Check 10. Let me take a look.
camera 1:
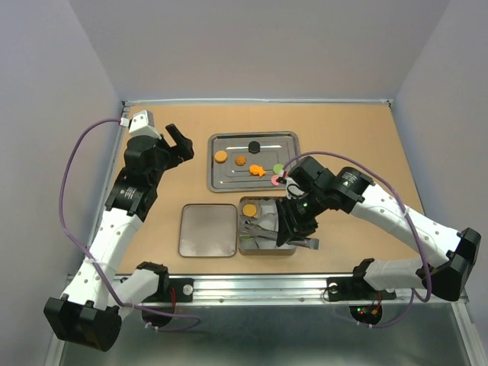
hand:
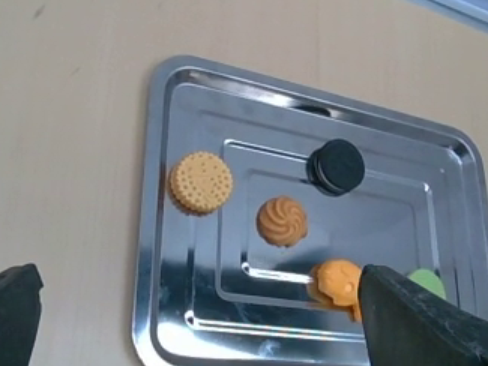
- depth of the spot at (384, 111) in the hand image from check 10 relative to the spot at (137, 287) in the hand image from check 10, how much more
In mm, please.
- approximately 161 millimetres
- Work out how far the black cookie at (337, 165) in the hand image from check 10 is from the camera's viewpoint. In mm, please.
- approximately 513 millimetres
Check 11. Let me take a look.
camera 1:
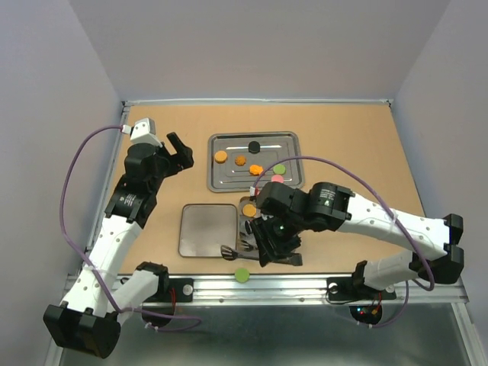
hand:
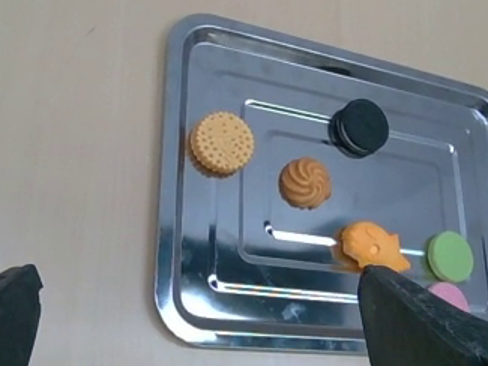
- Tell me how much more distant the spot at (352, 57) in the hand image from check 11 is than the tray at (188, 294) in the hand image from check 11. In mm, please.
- approximately 123 millimetres
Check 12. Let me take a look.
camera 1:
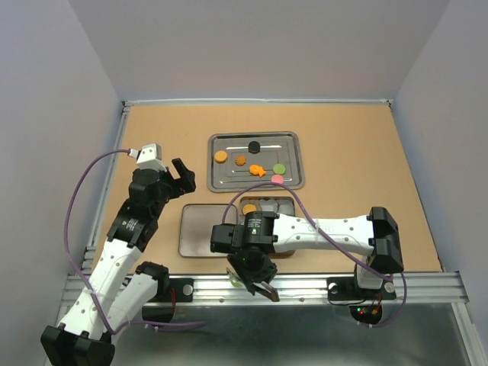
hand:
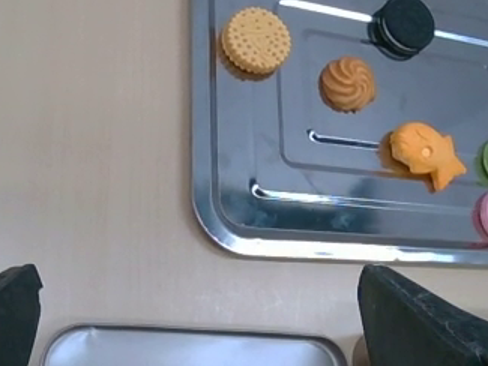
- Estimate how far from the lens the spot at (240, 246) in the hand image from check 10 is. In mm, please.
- approximately 459 millimetres
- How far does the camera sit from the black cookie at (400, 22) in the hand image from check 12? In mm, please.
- approximately 461 millimetres
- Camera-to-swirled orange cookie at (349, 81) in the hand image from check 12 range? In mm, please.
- approximately 422 millimetres
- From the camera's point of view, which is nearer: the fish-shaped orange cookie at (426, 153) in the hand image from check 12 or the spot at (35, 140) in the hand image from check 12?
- the spot at (35, 140) in the hand image from check 12
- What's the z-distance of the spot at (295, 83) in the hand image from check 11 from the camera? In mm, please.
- approximately 501 millimetres
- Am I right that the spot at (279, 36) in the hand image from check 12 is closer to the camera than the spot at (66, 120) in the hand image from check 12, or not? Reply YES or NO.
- NO
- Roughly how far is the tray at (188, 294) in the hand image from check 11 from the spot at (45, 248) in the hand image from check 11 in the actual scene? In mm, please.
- approximately 100 millimetres
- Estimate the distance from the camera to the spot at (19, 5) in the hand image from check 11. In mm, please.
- approximately 419 millimetres
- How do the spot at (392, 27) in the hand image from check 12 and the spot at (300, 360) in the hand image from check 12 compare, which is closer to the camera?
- the spot at (300, 360) in the hand image from check 12
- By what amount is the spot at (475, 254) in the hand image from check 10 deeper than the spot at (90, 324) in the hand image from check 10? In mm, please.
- approximately 175 millimetres
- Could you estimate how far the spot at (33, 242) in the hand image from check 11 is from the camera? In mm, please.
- approximately 370 millimetres
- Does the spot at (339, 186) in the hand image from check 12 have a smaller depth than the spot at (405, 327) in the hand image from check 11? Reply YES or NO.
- NO
